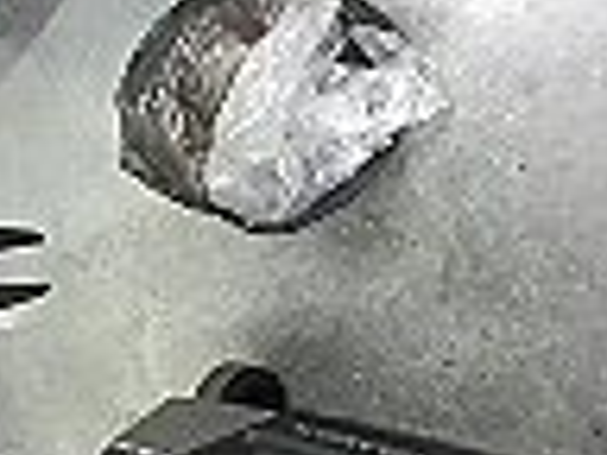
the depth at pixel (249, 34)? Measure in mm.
About 537 mm.
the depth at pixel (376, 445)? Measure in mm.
About 527 mm.
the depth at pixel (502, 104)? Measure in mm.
About 577 mm.
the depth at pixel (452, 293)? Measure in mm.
About 636 mm.
